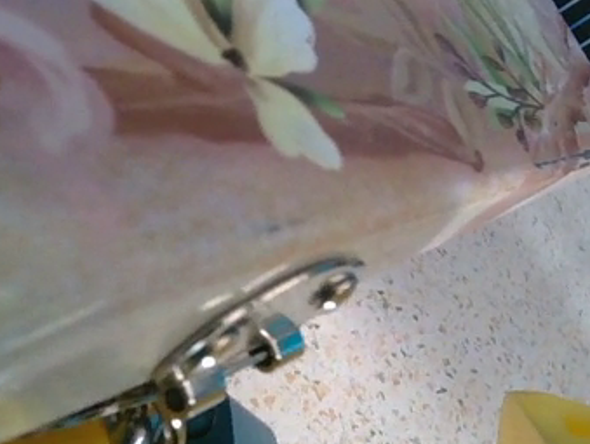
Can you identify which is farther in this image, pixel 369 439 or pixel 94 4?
pixel 369 439

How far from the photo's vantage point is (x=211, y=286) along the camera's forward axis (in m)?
0.062

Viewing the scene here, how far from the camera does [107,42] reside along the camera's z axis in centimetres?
6.4

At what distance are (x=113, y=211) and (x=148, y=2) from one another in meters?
0.025

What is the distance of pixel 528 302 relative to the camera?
27.1 cm

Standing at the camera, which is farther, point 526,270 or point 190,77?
point 526,270

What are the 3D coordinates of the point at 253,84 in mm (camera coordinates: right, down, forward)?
(-5, -15, 73)

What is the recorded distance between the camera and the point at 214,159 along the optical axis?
0.066 meters

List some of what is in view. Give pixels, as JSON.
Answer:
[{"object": "silvery clasp", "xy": [268, 321]}]

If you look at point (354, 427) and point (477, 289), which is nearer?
point (354, 427)

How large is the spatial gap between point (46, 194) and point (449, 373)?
0.575 ft

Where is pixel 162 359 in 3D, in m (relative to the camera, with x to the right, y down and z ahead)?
(-0.013, 0.013, 0.069)

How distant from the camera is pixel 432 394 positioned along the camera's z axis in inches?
7.79

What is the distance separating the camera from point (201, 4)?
0.243ft

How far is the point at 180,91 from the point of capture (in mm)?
67

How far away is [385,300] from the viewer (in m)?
0.203
